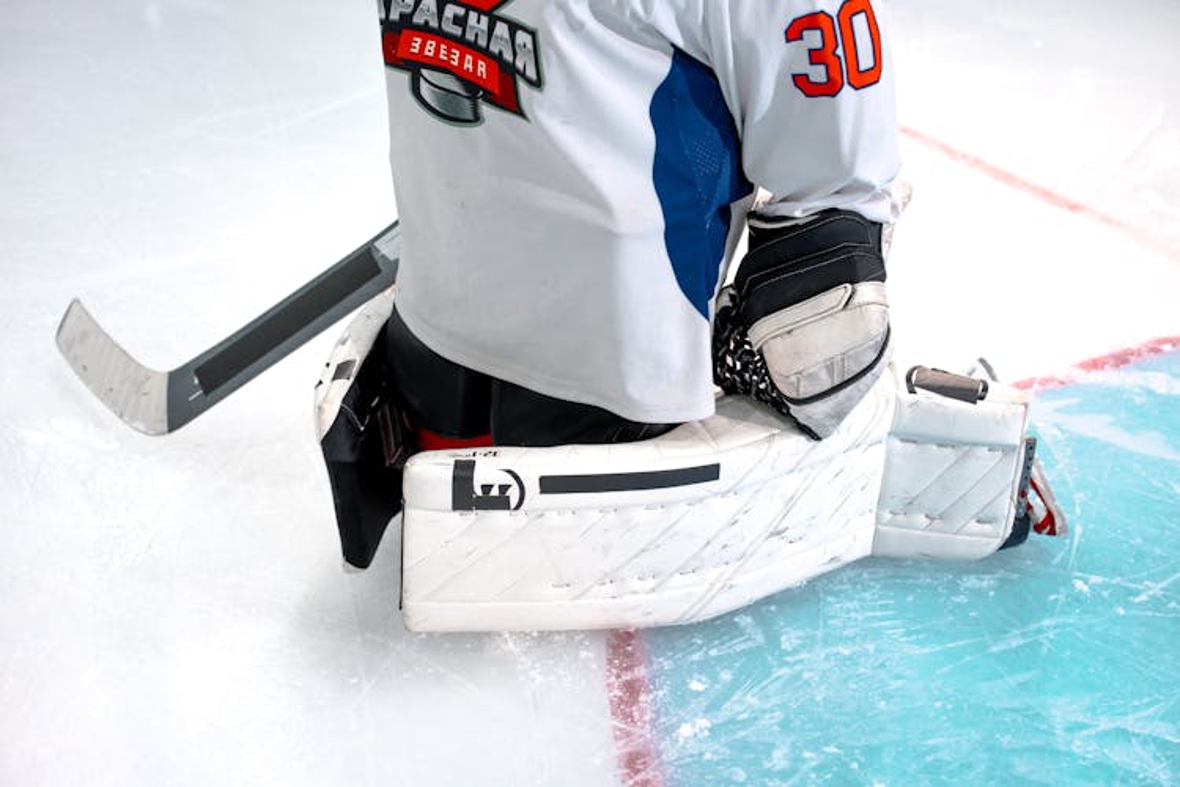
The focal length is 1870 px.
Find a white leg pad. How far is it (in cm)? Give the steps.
Location: (700, 510)
Edges: (403, 562), (1017, 458)
Apparent span = √((1017 − 403)² + (562 − 458)²) = 623 px
Real span ≈ 89.4 cm
Depth = focal length × real span / apparent span = 1870 × 89.4 / 623 = 268.3 cm
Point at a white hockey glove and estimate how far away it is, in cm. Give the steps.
Location: (806, 318)
Edges: (787, 416), (826, 211)
Apparent span = √((826 − 787)² + (416 − 211)²) = 209 px
Real span ≈ 28.2 cm
Depth = focal length × real span / apparent span = 1870 × 28.2 / 209 = 252.3 cm
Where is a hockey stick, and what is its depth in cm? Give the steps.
Location: (230, 354)
Edges: (95, 392), (394, 276)
Apparent span = √((394 − 95)² + (392 − 276)²) = 321 px
Real span ≈ 54.9 cm
Depth = focal length × real span / apparent span = 1870 × 54.9 / 321 = 319.8 cm
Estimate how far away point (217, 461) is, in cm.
311.7
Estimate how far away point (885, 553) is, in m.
2.89
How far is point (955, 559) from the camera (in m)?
2.89
